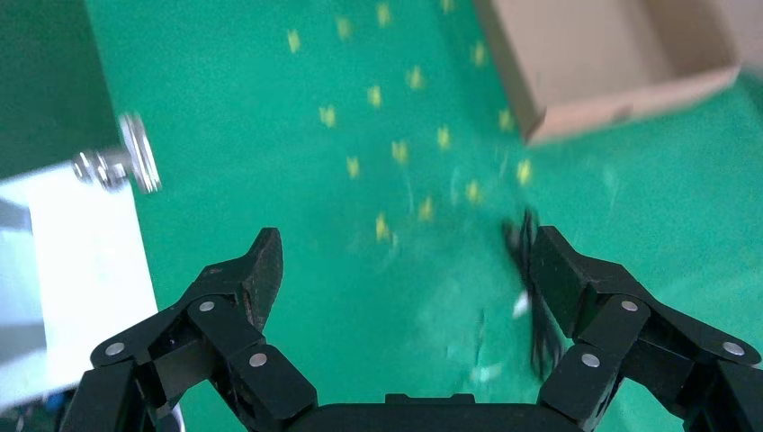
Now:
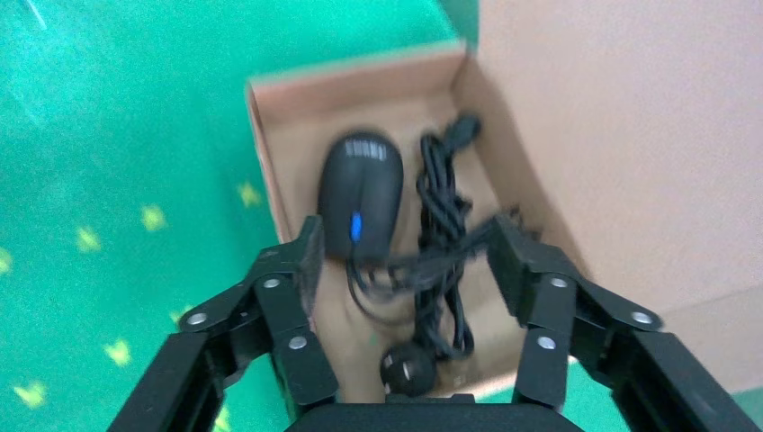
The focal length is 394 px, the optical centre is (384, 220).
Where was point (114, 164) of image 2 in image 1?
out of view
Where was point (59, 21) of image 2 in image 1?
out of view
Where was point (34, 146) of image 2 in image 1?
out of view
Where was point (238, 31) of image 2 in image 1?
out of view
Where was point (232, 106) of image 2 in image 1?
out of view
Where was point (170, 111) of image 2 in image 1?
out of view
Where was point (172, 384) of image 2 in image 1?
on the gripper
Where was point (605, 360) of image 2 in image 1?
on the gripper
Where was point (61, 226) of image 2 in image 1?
out of view
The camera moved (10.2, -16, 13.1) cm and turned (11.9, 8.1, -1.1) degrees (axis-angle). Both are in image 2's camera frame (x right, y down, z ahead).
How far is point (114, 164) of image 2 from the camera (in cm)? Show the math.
In image 1: out of view, so can't triangulate
Depth ≈ 30.7 cm
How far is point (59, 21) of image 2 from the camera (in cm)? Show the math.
In image 1: out of view, so can't triangulate
Depth ≈ 34.1 cm
